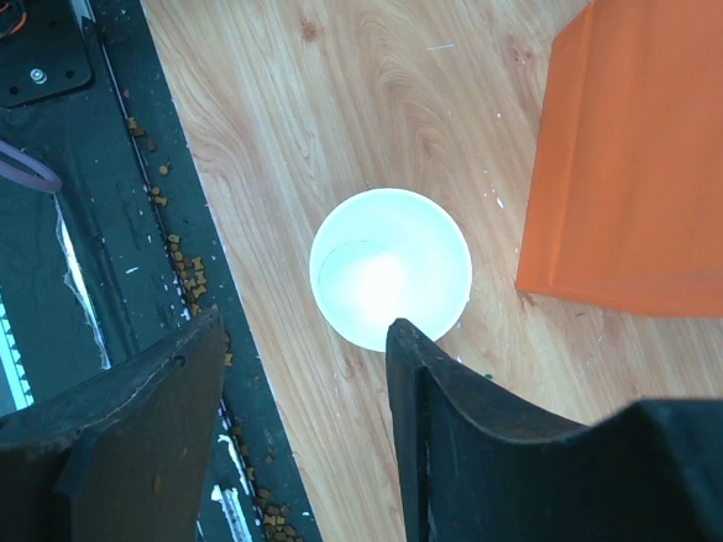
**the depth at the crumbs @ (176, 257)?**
approximately 38.7 cm

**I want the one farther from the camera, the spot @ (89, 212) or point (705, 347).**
point (705, 347)

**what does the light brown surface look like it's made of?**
It looks like wood or a wood-grain laminate.

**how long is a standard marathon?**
about 42.2 km

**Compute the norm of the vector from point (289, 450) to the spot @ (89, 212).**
approximately 22.4 cm

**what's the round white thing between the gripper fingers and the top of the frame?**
an empty cup or bowl

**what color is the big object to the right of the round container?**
orange

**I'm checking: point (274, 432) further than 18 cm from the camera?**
yep

